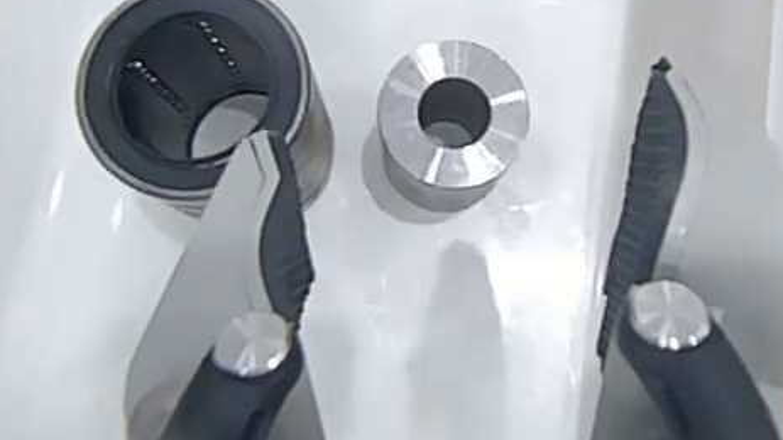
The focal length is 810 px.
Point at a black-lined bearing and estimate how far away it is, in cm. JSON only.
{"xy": [183, 56], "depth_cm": 20.2}
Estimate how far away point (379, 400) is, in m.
0.237
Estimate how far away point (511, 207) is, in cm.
25.2
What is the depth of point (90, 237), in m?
0.236
